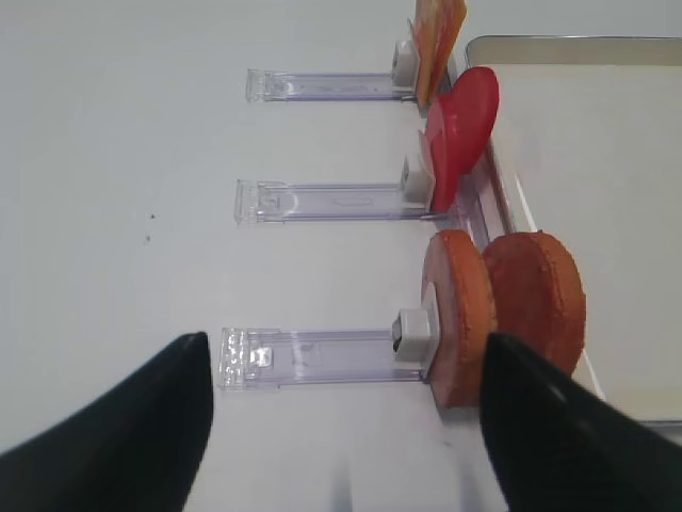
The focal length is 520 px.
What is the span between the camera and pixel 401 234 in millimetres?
397

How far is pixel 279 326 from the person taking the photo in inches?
13.78

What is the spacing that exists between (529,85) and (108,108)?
0.39 meters

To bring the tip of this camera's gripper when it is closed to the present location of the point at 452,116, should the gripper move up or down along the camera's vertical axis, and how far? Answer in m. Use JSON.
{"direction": "up", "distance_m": 0.107}

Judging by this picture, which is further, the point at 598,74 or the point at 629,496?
the point at 598,74

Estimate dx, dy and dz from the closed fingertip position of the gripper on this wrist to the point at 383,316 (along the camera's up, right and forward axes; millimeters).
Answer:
(-30, 27, 235)

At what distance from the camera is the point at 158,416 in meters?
0.09

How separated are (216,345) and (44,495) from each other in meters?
0.29

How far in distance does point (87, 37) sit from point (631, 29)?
21.83 inches

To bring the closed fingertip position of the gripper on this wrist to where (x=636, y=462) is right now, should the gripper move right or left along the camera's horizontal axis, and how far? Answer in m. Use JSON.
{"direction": "right", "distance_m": 0.037}

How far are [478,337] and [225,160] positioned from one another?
267 millimetres

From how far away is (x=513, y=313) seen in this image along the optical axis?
290 millimetres

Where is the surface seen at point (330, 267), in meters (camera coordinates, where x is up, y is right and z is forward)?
(-0.026, -0.008, 0.378)

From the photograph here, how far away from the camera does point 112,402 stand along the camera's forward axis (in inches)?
3.41

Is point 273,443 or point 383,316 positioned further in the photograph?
point 383,316

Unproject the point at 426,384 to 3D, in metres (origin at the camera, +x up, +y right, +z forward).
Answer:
(-0.096, 0.053, 0.331)

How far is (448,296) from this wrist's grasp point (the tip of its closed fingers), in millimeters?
164

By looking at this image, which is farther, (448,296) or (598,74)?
(598,74)

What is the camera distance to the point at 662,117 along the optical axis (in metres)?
0.47

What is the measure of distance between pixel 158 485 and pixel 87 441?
0.02m

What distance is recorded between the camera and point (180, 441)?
0.330 ft

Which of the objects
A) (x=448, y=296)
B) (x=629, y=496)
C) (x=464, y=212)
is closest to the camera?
(x=629, y=496)

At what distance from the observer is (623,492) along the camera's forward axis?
62 millimetres

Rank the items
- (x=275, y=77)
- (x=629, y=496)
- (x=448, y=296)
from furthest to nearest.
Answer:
(x=275, y=77) → (x=448, y=296) → (x=629, y=496)

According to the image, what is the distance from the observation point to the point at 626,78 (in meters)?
0.51

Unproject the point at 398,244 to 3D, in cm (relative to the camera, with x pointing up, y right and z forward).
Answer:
(-1.0, 4.2, 39.1)

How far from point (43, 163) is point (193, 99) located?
5.27 inches
